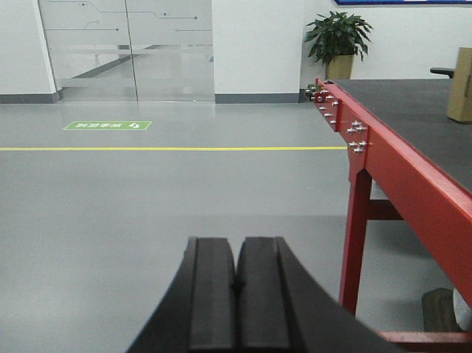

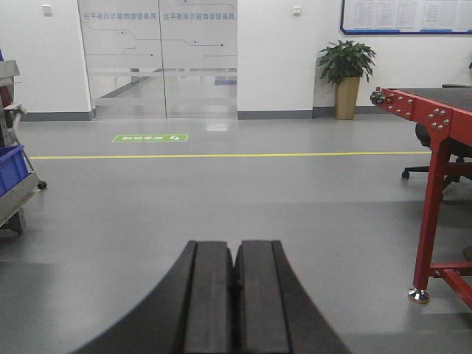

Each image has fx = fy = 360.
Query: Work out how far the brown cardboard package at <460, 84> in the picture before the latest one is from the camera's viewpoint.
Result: 0.85 m
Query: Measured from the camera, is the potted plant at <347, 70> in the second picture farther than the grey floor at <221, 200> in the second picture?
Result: Yep
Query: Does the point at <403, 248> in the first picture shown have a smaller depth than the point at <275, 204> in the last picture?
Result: Yep
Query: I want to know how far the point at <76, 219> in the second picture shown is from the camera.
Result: 2.09 m
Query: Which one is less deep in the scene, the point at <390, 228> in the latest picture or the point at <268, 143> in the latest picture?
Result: The point at <390, 228> in the latest picture
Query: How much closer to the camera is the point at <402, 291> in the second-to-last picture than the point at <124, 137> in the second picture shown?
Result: 2.32 m
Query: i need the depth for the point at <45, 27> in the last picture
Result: 4.13 m
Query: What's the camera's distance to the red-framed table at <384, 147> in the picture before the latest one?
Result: 0.74 m
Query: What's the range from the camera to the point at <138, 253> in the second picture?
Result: 1.76 m
